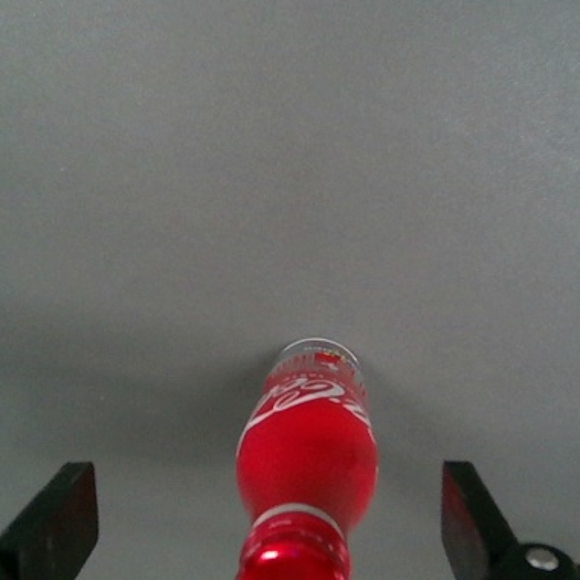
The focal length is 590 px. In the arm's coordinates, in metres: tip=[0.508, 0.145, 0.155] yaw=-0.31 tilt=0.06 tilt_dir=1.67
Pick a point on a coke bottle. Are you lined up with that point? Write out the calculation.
Coke bottle: at (309, 460)
Spot straight below the gripper: (279, 402)
Offset right in the picture: about 0.011 m
Offset up in the picture: about -0.009 m
Picture right, in the arm's axes = (cos(yaw), sin(yaw)) = (cos(-0.31), sin(-0.31)) = (0.952, -0.305)
Picture up, in the arm's axes = (-sin(yaw), cos(yaw)) = (0.305, 0.952)
Move = offset right * picture right + offset up * picture up = 0.011 * (0.952, -0.305) + (-0.009) * (0.305, 0.952) = (0.008, -0.012) m
Goal = tip + move = (0.508, 0.145) + (0.008, -0.012) = (0.516, 0.133) m
Length of the move = sqrt(0.008^2 + (-0.012)^2) = 0.014 m
Lined up (within 0.02 m)? 0.014 < 0.02, so yes
